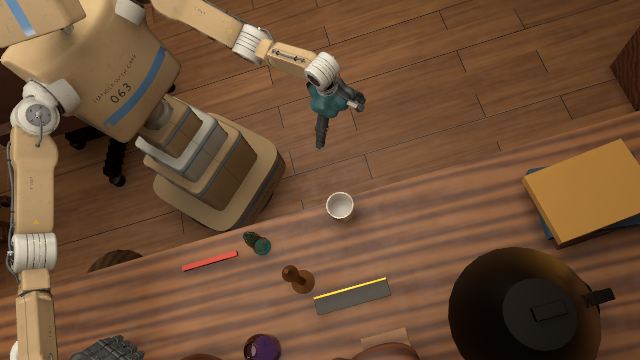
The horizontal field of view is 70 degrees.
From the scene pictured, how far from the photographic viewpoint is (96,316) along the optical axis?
144.4 cm

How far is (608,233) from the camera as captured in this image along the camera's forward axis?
4.173 ft

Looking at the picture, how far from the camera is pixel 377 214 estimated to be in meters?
1.401

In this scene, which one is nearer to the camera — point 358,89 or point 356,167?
point 356,167

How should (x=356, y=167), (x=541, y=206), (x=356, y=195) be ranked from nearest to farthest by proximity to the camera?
(x=541, y=206)
(x=356, y=195)
(x=356, y=167)

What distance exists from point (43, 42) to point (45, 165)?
1.069 ft

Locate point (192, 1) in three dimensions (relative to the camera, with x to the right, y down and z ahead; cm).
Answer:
(-37.1, -52.0, 133.6)

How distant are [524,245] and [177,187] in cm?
157.6

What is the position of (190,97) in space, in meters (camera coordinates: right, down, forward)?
(-0.742, -0.473, 2.631)

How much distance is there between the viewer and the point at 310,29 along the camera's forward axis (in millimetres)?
2649

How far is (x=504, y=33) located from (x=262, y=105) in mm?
1347

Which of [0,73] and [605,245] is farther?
[0,73]

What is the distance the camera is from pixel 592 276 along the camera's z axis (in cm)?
124.2

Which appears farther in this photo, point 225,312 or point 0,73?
point 0,73

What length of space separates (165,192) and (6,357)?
0.953 meters

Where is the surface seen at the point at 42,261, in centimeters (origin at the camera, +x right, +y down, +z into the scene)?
(-70.1, 20.6, 116.0)

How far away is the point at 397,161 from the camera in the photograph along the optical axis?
2.287 meters

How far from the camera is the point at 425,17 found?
2544mm

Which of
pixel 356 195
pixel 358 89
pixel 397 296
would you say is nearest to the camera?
pixel 397 296

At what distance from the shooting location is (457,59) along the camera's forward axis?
2.423m

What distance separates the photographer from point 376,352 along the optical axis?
3.592ft

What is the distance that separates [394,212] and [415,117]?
1.077 m

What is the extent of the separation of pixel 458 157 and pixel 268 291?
1.278 metres
